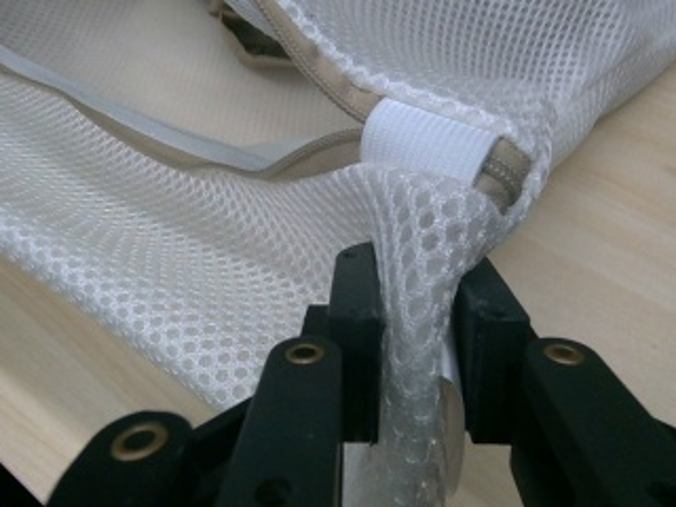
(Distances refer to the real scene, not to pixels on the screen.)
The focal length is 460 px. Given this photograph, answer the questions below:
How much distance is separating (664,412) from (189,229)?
0.188 m

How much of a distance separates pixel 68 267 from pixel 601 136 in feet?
0.756

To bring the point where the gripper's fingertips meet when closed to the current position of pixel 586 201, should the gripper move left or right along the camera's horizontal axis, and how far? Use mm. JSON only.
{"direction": "right", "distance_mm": 95}

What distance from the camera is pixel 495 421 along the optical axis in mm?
76

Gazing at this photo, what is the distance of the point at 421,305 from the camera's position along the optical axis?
3.38 inches

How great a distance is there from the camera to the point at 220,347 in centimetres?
12.4

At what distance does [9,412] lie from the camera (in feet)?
0.623

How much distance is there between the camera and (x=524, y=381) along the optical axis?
0.223 feet

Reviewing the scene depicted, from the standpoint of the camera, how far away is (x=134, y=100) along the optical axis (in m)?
0.254

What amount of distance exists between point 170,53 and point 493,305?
257mm

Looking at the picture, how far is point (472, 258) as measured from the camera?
9.2cm

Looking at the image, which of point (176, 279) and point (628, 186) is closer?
point (176, 279)

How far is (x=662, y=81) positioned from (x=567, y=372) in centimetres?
23.7

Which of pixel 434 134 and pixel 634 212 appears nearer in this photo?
pixel 434 134

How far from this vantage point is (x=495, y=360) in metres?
0.074

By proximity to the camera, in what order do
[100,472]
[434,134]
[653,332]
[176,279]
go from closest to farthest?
[100,472] → [434,134] → [176,279] → [653,332]

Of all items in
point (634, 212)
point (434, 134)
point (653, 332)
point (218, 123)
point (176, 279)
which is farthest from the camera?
point (218, 123)

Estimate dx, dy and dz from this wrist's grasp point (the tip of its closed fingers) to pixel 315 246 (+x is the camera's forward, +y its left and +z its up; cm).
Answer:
(5.1, 2.4, 1.1)

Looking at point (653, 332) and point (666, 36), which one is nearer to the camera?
point (653, 332)

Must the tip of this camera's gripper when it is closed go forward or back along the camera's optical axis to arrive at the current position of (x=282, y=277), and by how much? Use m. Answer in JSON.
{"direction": "forward", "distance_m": 0.049}

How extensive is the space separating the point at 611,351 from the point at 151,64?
273mm

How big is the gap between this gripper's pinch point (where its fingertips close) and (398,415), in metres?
0.036

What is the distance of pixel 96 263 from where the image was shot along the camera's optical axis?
0.496ft

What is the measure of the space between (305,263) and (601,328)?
0.391 ft

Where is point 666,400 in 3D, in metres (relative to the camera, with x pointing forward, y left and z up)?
(0.160, -0.121, -0.054)

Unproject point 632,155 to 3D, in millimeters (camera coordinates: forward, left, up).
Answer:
(208, -140, 47)

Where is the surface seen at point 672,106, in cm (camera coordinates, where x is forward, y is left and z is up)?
(21.8, -16.9, 7.4)
